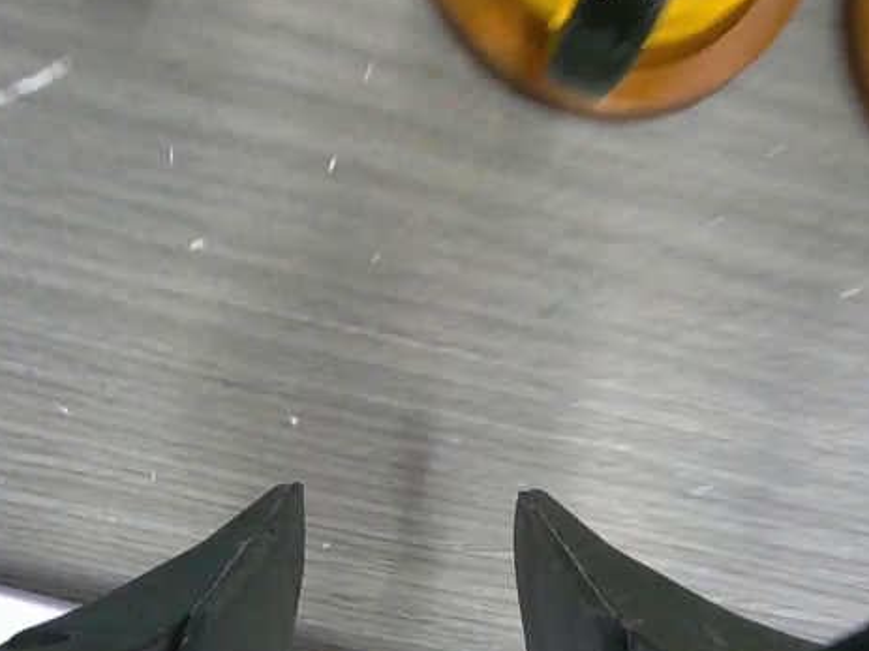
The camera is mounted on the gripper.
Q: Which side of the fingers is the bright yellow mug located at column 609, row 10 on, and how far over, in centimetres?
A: 3 cm to the right
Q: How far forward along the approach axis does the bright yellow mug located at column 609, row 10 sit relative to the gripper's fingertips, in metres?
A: Around 0.05 m
